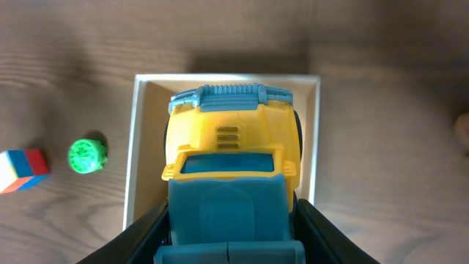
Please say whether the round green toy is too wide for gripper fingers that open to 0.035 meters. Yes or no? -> yes
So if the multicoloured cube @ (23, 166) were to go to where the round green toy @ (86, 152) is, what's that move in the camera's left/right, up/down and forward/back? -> 0.109 meters to the right / 0.022 meters up / 0.015 meters back
